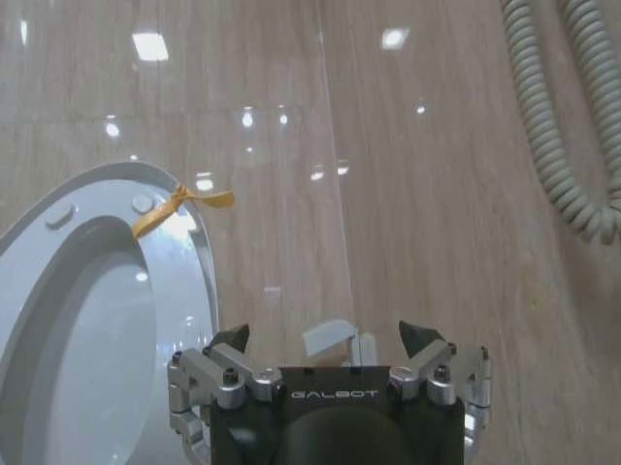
<question>Can you see whether the surface at (523, 418) or the surface at (255, 182) is farther from the camera?</question>
<answer>The surface at (255, 182).</answer>
<question>Determine whether the surface at (556, 170) or the surface at (110, 229) is closer to the camera.</question>
<answer>The surface at (556, 170).</answer>
<question>what is distance of the surface at (416, 297) to the camera</question>
<answer>About 43.8 centimetres.</answer>
<question>dist the surface at (110, 229) to the surface at (523, 418)?</question>
<answer>About 59.1 centimetres.</answer>
<question>Tell me if the surface at (603, 192) is beyond 9.8 centimetres from the camera. (yes/no)</question>
<answer>Yes.</answer>
<question>Where along the depth axis is the surface at (182, 328), counting from the camera?</question>
<answer>About 43.3 centimetres.</answer>
